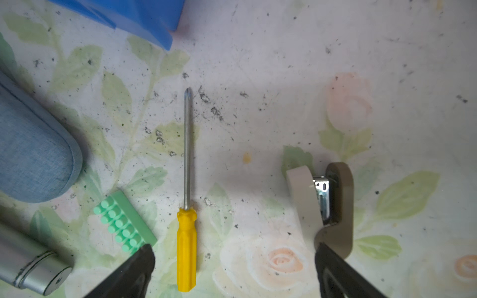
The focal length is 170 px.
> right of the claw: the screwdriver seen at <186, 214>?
no
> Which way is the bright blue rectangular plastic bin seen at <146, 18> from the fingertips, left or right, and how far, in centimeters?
left by 4.8 centimeters
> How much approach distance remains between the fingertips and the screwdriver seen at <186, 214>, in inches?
approximately 1.8 inches
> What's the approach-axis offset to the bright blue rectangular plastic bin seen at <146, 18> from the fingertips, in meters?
approximately 0.054 meters
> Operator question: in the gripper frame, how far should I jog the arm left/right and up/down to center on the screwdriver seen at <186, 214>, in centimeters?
left by 4.0 centimeters, down by 2.2 centimeters
